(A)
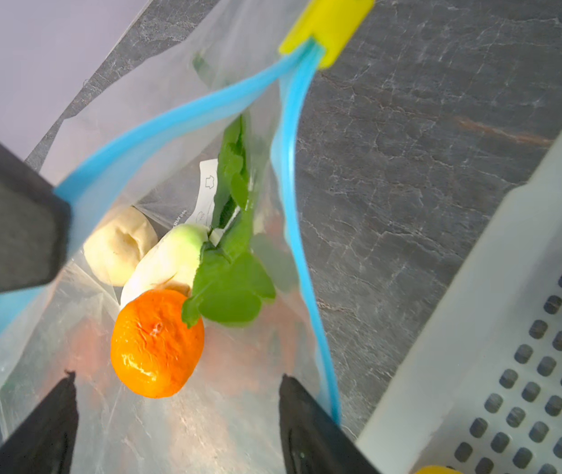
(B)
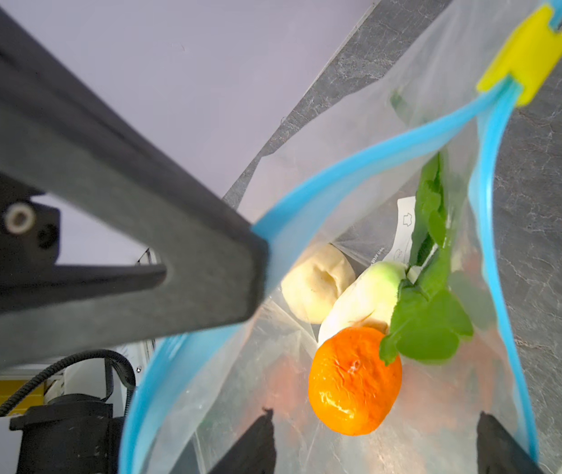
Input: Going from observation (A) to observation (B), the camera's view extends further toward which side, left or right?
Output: left
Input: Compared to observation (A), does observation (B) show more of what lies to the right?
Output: no
